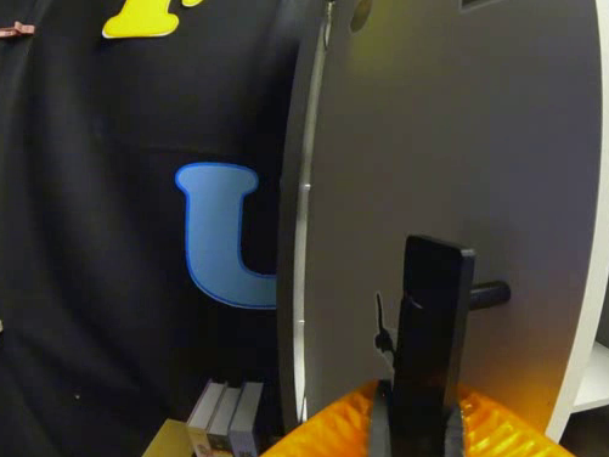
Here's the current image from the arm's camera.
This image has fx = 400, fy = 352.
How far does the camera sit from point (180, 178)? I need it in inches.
26.6 in
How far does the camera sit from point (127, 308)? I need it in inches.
27.4 in
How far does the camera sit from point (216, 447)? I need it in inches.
18.0 in
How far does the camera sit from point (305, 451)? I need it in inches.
3.6 in
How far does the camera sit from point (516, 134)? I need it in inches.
4.8 in
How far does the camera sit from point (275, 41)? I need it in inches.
25.4 in
